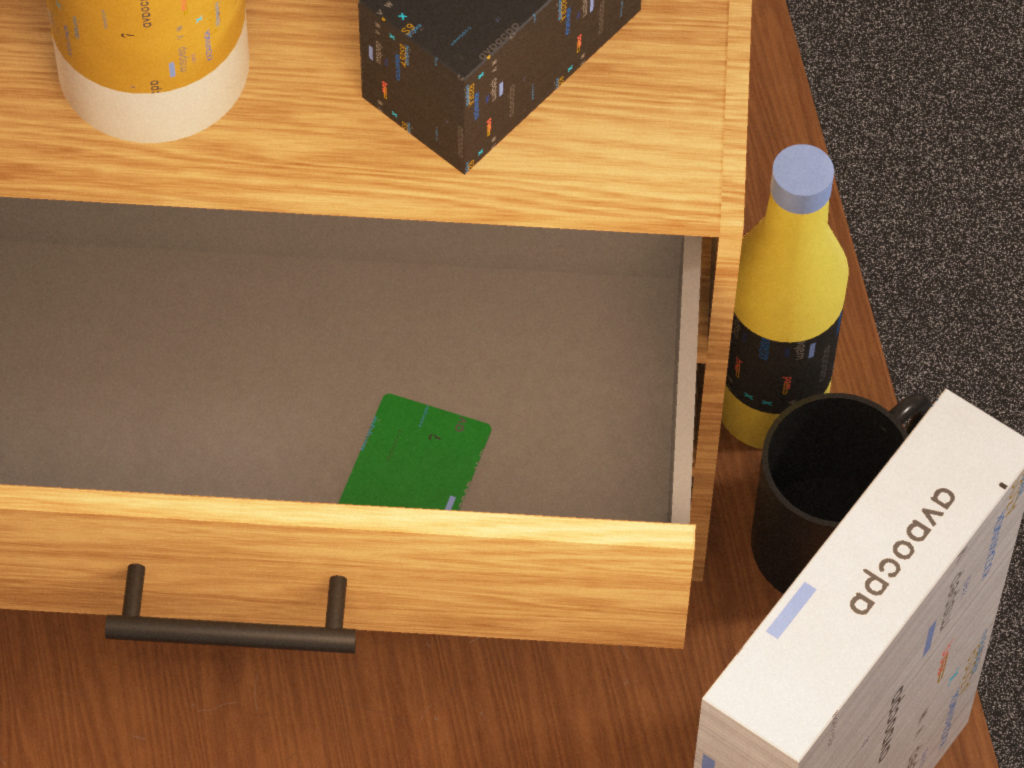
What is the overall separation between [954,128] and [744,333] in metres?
1.02

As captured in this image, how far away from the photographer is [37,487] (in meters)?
1.70

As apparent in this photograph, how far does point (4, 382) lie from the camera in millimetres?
1841

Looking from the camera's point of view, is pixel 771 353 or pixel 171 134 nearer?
pixel 171 134

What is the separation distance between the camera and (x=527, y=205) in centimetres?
176.2

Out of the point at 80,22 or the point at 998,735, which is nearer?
the point at 80,22

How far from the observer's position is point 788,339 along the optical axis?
78.74 inches

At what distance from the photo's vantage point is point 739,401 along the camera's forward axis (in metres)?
2.07

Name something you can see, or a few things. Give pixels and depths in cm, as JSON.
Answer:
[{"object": "bottle", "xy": [785, 299], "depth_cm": 197.4}]

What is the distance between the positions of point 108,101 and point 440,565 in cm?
25.7

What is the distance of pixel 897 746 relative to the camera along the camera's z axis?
1880 millimetres

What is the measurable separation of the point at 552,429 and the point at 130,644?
12.74 inches

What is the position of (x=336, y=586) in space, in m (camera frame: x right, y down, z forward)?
(-0.078, 0.090, 1.731)

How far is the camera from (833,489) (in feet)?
6.84

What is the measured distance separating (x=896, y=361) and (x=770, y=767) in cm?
121.0

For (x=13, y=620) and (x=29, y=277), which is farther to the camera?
(x=13, y=620)

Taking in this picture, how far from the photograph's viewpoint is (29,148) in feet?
5.82

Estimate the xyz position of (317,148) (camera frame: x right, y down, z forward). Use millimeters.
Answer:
(-88, -107, 1776)
